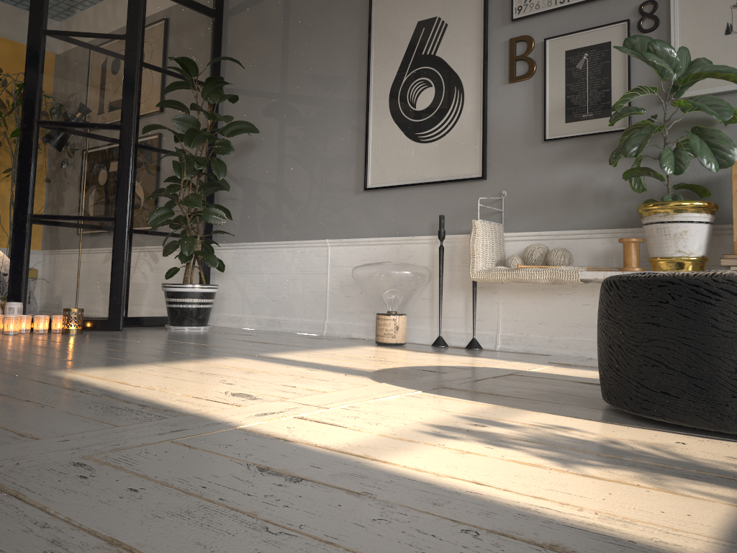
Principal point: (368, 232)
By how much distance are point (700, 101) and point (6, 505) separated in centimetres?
252

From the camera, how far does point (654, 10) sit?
9.56ft

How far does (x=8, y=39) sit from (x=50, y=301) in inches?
150

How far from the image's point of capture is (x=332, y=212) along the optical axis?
13.3 ft

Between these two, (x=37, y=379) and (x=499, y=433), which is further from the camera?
(x=37, y=379)

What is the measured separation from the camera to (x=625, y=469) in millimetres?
1052

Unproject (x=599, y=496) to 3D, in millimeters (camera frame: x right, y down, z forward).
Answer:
(329, 375, 906)

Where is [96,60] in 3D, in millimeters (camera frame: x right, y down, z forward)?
(-1629, -1031, 3818)

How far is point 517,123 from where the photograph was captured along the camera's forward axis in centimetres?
330

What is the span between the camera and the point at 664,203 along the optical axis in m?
2.50

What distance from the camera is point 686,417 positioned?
1.33m

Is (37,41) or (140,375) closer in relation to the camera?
(140,375)

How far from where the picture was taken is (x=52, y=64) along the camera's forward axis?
3.79 m

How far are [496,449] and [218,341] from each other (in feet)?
7.77

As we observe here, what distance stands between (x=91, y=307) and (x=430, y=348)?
1.97 metres

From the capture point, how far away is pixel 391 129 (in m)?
3.78

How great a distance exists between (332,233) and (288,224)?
40 cm

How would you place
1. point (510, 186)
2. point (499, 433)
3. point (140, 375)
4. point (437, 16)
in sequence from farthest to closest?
1. point (437, 16)
2. point (510, 186)
3. point (140, 375)
4. point (499, 433)

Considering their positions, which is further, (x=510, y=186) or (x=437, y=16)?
(x=437, y=16)

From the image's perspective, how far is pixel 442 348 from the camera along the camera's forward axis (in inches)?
129

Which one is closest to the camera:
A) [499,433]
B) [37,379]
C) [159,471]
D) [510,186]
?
[159,471]

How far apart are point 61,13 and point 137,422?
131 inches

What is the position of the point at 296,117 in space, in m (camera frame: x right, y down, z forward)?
(-0.49, -0.79, 4.32)
